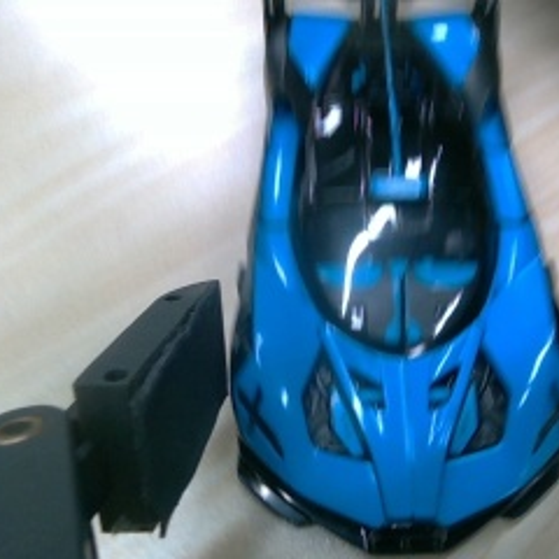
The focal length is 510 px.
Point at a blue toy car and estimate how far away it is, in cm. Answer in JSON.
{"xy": [406, 390], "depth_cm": 9.6}
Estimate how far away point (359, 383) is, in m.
0.096
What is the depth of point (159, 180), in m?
0.151
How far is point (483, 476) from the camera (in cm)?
9.3
